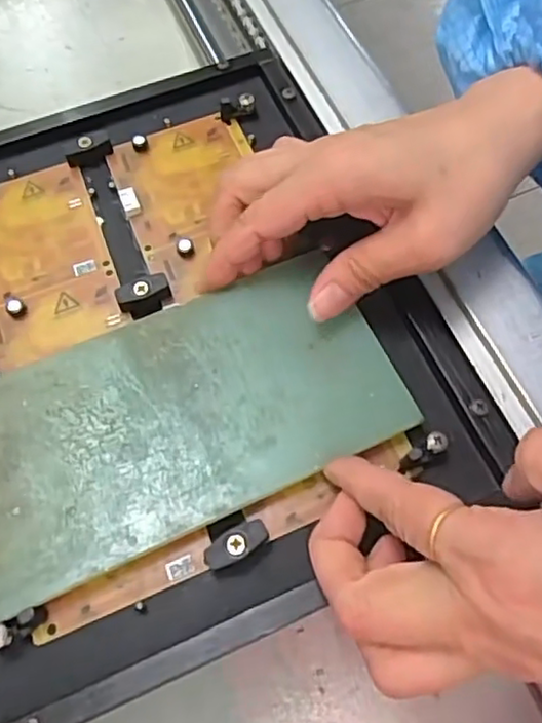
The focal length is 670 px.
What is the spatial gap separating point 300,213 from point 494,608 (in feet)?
0.499

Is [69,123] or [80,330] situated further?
[69,123]

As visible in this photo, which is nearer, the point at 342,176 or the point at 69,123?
the point at 342,176

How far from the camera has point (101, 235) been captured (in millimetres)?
326

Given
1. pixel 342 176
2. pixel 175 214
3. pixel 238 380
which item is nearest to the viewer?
pixel 342 176

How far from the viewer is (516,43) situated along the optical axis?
10.80 inches

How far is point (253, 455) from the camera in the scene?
0.903 ft

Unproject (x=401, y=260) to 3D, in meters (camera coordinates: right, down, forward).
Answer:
(0.052, -0.042, 0.268)

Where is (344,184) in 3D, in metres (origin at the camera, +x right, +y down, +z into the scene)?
(0.028, -0.071, 0.256)

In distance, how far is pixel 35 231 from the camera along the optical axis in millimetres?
327

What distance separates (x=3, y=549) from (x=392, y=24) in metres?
1.396

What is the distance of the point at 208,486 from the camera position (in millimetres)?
271

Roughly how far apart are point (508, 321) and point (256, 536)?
143 millimetres

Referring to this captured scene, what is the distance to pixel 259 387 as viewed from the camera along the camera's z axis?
286mm

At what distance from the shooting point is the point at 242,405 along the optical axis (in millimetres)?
283

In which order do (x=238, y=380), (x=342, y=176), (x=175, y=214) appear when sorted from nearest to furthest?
1. (x=342, y=176)
2. (x=238, y=380)
3. (x=175, y=214)

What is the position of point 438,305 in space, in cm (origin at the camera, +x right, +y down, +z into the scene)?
(7.6, -2.8, 30.8)

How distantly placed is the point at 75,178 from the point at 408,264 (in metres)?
0.183

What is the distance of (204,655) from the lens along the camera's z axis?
25.4 cm

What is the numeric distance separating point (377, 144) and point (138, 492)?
0.541 ft

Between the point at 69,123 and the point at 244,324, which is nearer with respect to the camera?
the point at 244,324

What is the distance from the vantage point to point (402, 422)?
0.281 m

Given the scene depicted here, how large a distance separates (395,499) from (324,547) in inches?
1.24
